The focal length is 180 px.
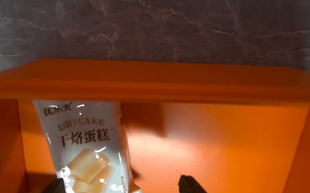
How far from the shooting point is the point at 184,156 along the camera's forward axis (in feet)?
0.427

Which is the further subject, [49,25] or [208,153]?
[208,153]

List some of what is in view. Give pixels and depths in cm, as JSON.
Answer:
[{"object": "white packet", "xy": [90, 147], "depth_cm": 9.7}]

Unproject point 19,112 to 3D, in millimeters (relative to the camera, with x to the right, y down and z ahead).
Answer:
(-88, 10, 102)

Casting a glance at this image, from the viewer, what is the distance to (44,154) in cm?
11.4

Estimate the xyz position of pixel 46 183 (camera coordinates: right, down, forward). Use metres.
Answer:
(-0.079, 0.060, 0.120)

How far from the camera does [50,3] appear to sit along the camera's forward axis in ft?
0.294

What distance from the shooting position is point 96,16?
9.6 centimetres

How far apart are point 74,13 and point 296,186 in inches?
7.01

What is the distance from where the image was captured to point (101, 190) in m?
0.109

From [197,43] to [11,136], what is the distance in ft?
0.409

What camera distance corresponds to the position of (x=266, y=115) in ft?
0.426

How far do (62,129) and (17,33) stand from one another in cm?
6.1

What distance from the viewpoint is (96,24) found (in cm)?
9.8

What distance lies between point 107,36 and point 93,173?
0.077 m

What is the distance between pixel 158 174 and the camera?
13.2cm

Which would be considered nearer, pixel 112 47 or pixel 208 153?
pixel 112 47
